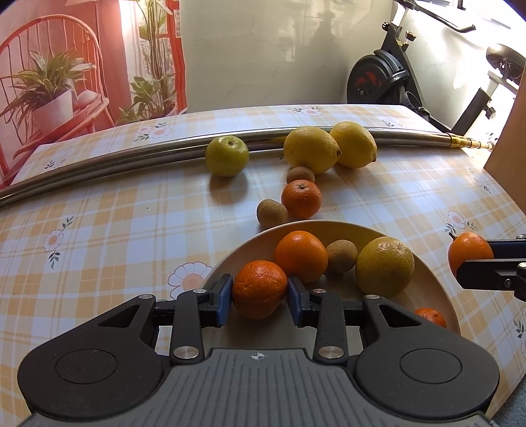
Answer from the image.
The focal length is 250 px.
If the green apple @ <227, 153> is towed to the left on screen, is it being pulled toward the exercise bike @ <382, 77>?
No

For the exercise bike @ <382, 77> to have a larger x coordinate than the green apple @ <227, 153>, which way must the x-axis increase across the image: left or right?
Right

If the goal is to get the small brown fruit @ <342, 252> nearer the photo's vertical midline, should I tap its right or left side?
Right

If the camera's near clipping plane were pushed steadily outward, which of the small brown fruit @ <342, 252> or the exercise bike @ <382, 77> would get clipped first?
The small brown fruit

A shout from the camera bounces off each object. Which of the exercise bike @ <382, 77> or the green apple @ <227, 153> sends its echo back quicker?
The green apple

